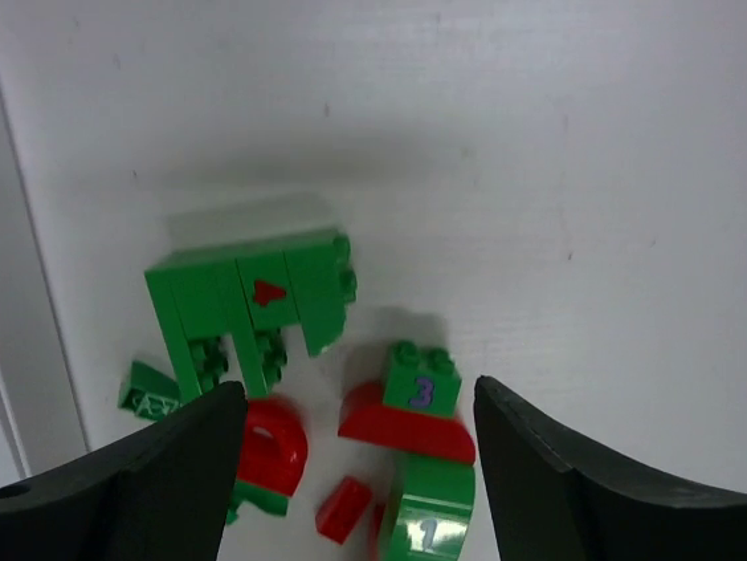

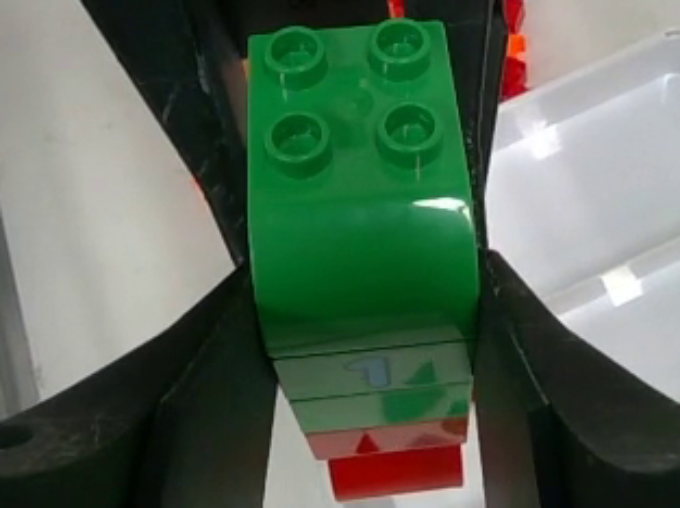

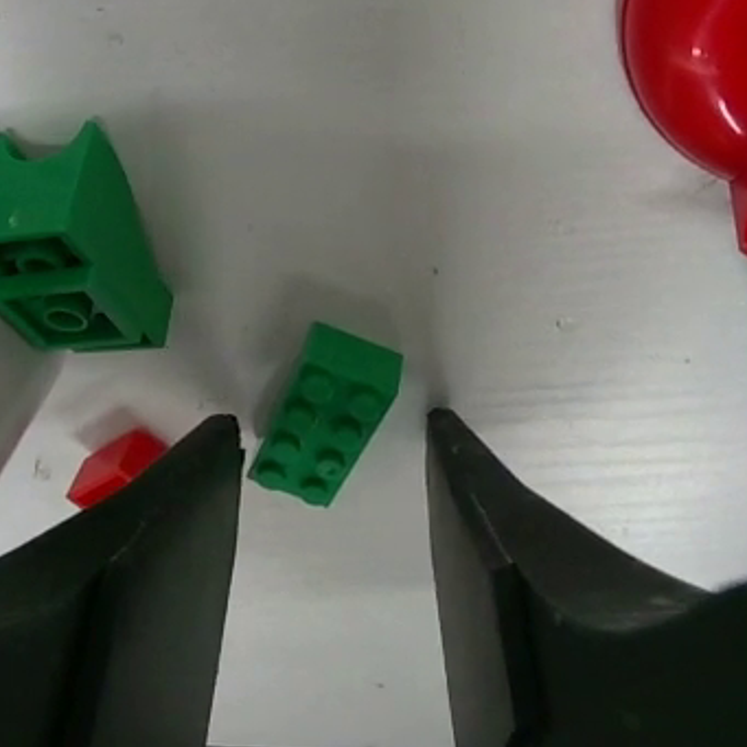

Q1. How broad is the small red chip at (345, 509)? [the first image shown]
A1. 20 millimetres

